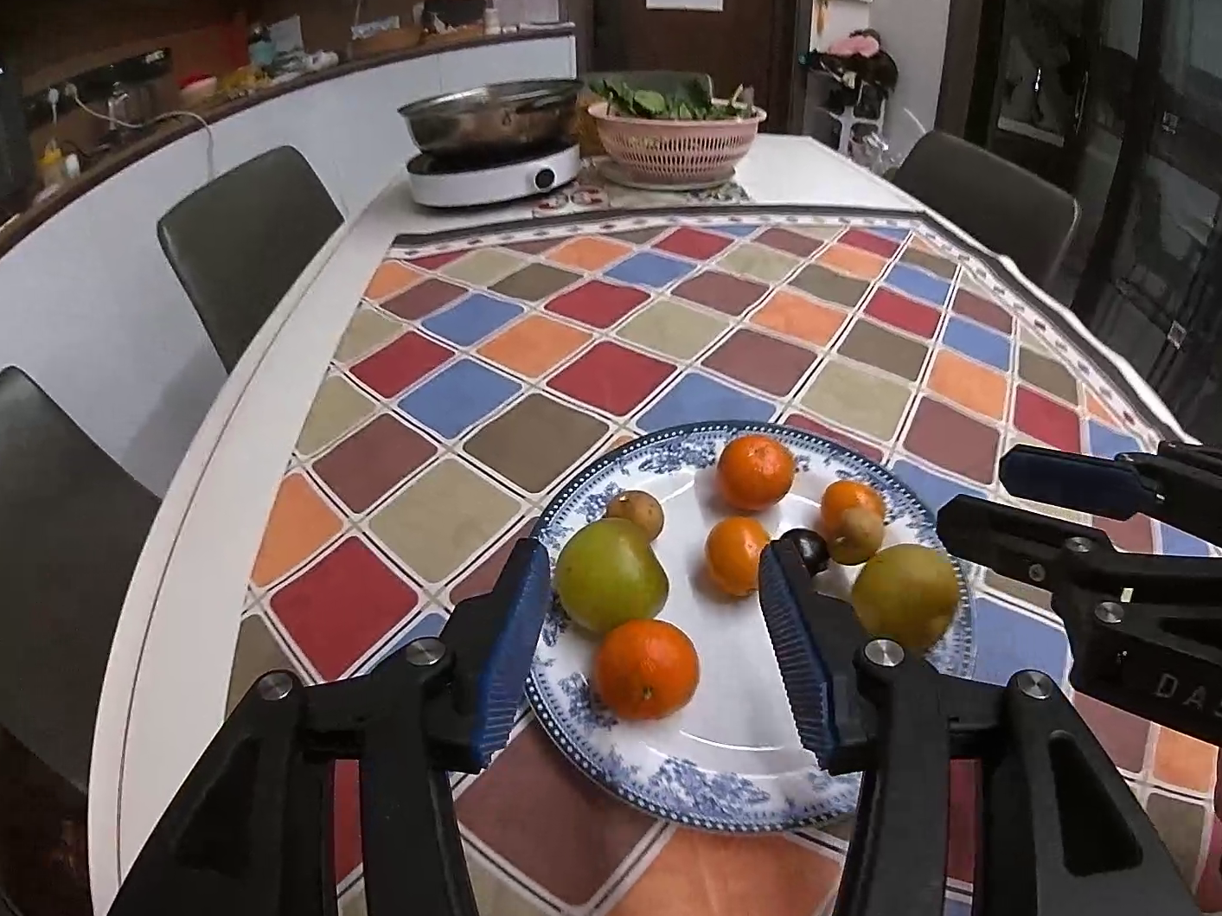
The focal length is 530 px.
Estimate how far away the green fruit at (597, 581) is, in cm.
21.7
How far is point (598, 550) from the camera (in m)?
0.205
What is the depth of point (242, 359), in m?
0.391
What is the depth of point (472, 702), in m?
0.071
